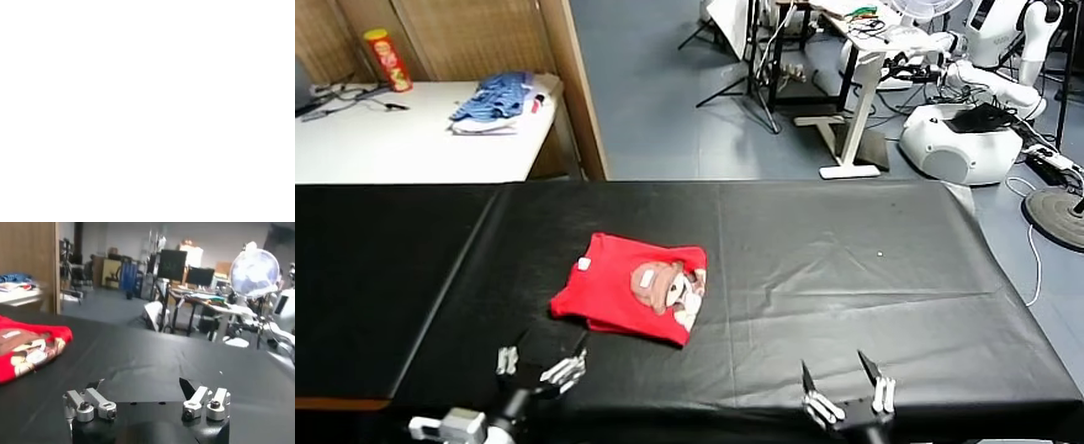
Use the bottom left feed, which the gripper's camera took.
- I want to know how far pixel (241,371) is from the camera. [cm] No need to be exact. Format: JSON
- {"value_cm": 58}
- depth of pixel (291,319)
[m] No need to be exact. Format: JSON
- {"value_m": 1.75}
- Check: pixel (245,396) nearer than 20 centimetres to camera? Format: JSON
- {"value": false}
